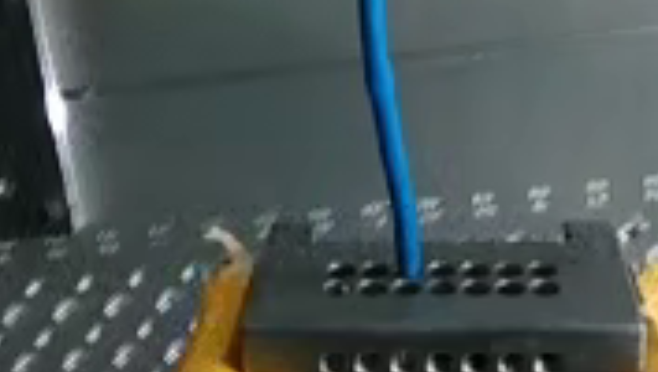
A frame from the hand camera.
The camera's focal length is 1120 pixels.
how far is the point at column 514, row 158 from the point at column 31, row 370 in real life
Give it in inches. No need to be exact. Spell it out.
eight inches
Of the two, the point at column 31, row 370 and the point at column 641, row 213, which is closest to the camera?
the point at column 641, row 213
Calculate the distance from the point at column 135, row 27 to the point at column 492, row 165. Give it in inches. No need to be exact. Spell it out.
five inches
